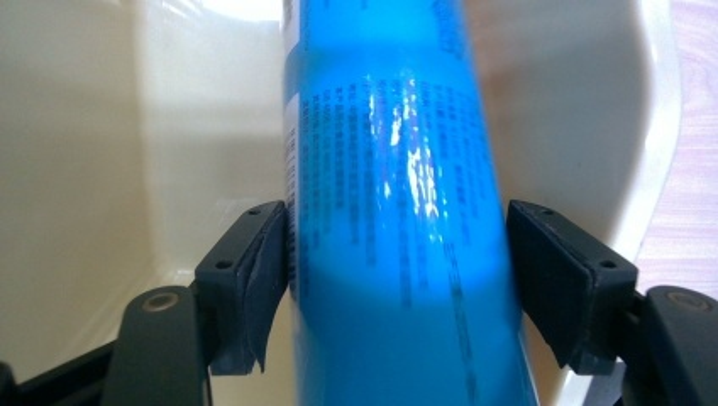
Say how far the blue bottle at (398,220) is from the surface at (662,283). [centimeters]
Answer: Approximately 36.4 cm
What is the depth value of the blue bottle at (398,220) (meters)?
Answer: Approximately 0.070 m
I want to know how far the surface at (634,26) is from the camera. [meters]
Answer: Approximately 0.078 m
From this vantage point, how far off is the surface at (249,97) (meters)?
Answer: Approximately 0.200 m
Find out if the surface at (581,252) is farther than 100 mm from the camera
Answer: No
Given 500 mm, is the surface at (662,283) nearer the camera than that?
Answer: Yes
